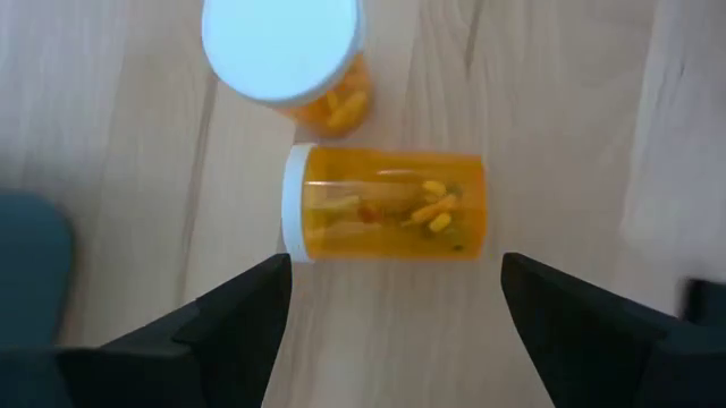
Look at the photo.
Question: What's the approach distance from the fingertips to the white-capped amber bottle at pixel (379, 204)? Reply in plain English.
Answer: The remaining forward travel before the fingers are even with the white-capped amber bottle at pixel (379, 204) is 2 centimeters.

